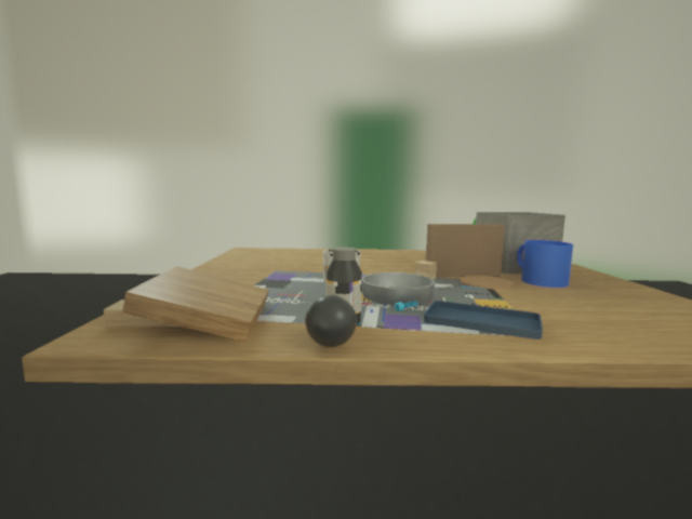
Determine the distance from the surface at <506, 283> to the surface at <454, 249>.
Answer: Around 0.121 meters
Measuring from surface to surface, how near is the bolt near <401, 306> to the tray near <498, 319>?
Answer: Around 0.021 meters
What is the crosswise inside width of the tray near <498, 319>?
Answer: Around 0.075 meters
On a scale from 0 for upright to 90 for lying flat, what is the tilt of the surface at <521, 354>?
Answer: Around 90 deg
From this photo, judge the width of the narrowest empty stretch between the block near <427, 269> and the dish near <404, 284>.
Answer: Around 0.084 meters
